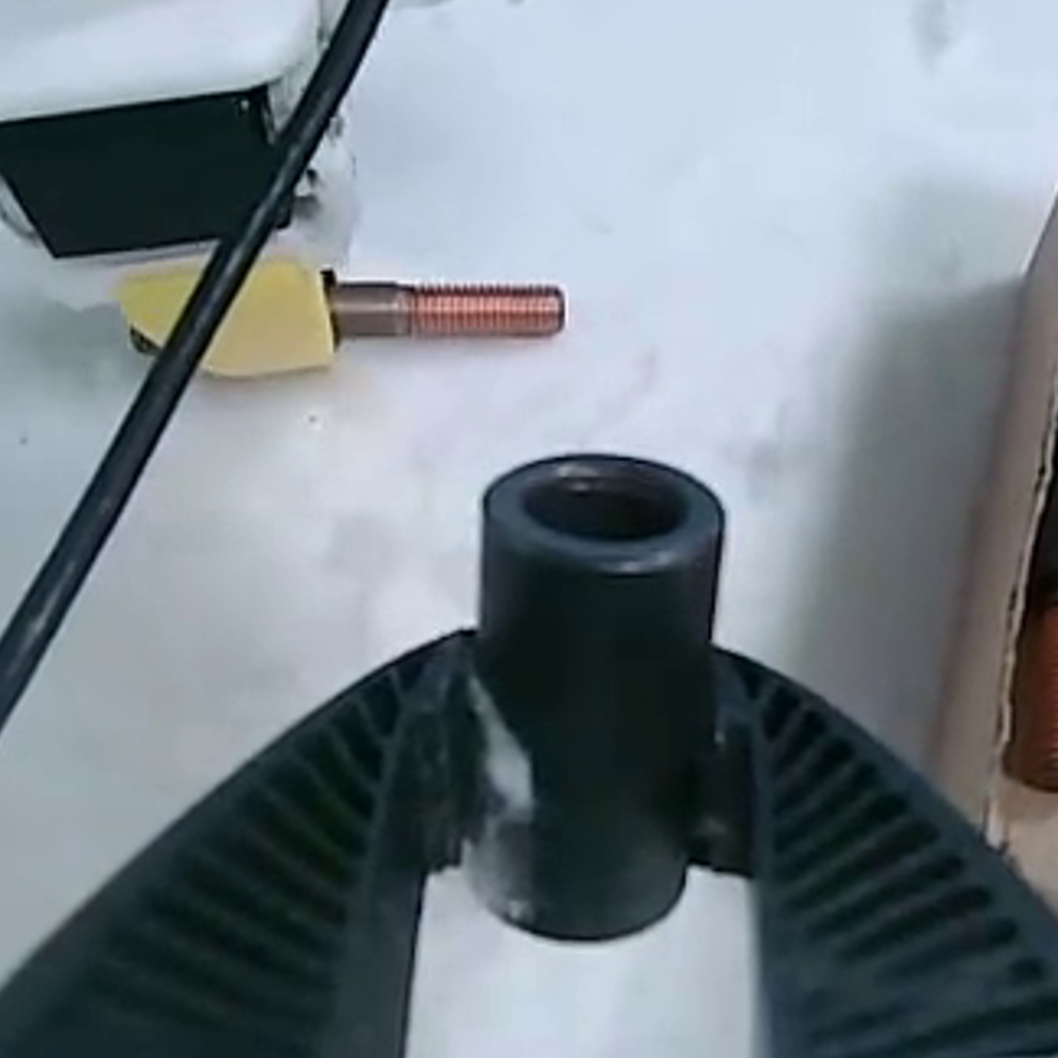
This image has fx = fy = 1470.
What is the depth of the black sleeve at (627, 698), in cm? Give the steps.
Physical size ~ 2.0 cm
Endpoints: (479, 693), (714, 702)
Size in the image = sqrt((714 - 479)**2 + (702 - 693)**2) = 235 px
Depth = focal length * physical size / size in the image = 1470 * 2.0 / 235 = 12.5 cm
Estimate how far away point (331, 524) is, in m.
0.24
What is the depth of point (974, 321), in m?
0.28
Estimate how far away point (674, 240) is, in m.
0.28
